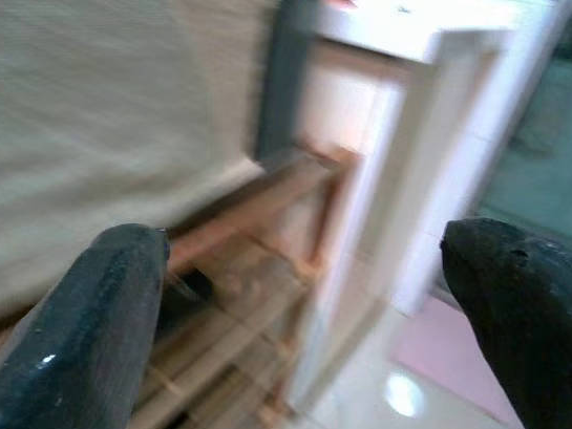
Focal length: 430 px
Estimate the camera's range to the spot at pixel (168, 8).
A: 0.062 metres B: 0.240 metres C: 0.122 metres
B
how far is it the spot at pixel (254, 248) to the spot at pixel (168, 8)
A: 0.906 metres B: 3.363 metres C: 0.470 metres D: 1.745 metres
C
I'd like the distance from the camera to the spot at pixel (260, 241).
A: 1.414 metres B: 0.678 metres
B
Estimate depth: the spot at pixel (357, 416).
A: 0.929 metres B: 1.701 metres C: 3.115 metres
A
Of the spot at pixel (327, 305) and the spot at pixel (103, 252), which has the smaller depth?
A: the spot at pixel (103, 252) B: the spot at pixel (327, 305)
A
